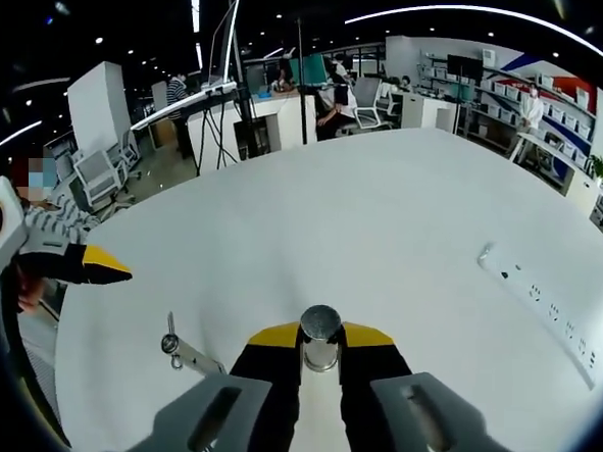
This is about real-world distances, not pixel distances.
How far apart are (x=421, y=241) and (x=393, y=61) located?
617.6 centimetres

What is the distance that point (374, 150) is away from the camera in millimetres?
454

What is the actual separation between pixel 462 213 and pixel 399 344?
226 mm

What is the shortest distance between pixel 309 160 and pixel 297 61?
4.974 feet

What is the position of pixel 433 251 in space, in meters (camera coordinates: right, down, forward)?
(0.144, 0.028, 0.205)

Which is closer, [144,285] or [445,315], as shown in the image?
[445,315]

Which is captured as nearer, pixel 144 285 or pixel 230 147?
pixel 144 285

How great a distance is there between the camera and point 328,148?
0.472 meters

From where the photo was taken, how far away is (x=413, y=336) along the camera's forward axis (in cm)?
13.8

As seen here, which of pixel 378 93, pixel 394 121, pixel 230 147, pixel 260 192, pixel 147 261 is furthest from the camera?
pixel 394 121

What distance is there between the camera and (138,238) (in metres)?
0.270

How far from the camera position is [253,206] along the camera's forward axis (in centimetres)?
30.3

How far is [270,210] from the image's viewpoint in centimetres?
29.0

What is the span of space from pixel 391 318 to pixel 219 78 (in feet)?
1.937

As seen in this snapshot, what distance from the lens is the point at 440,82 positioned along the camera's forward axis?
3490 mm

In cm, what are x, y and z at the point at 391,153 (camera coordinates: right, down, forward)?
(20.1, -16.4, 43.8)

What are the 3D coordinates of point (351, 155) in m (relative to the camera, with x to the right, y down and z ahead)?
(0.104, -0.148, 0.429)

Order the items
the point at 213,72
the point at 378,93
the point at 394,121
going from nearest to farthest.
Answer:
the point at 213,72 < the point at 378,93 < the point at 394,121

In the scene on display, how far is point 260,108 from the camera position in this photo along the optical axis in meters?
1.639

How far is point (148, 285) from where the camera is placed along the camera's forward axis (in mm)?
198

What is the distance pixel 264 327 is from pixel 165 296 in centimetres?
11.7

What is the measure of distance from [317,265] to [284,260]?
0.035m

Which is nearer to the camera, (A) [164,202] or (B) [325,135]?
(A) [164,202]
